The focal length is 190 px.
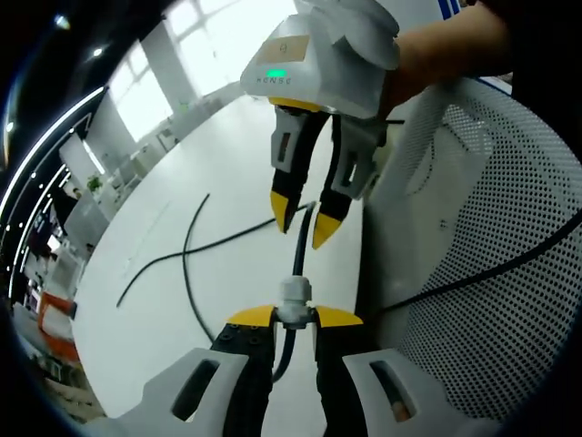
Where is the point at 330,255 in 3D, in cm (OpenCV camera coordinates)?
(5.0, 5.0, 26.4)

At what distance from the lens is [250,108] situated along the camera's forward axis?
103.4 cm

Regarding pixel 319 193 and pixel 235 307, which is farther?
pixel 319 193

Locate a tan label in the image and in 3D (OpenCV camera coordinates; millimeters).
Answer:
(289, 56), at (-2, -68, 60)

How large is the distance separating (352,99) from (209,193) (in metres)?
0.476

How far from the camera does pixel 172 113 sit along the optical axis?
7.326ft

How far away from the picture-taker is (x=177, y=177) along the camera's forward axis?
2.125 ft

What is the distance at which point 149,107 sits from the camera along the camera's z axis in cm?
218.3

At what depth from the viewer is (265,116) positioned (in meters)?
0.798

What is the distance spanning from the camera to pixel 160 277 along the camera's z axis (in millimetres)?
326

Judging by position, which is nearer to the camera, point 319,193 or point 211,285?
point 211,285

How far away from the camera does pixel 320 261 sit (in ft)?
0.858

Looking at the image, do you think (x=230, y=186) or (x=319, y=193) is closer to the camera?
(x=319, y=193)

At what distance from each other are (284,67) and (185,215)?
0.473 metres

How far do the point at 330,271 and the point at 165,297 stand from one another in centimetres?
30.9

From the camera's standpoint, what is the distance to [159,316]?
0.863 feet

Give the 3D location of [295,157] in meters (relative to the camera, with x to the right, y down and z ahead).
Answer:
(0.000, -0.051, 0.150)

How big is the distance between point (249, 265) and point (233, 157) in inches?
16.11
